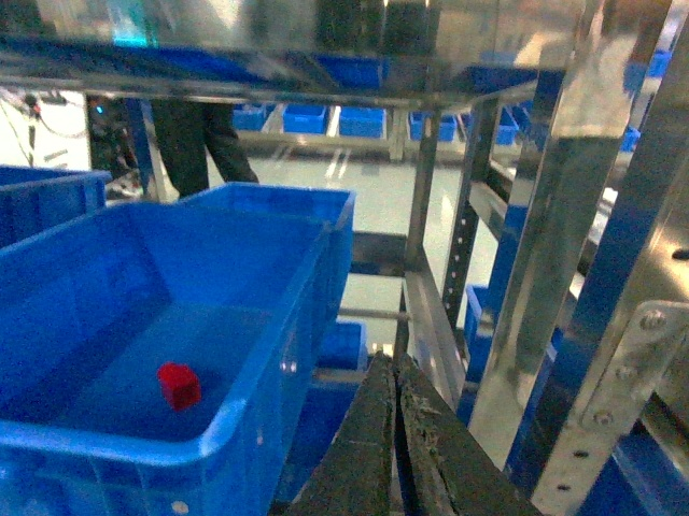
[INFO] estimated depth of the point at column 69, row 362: 54.3cm
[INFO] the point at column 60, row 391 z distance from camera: 49.6cm
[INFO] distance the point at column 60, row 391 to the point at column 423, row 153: 79.0cm
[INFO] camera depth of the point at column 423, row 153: 96.2cm
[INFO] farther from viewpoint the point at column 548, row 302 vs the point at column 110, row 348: the point at column 110, row 348
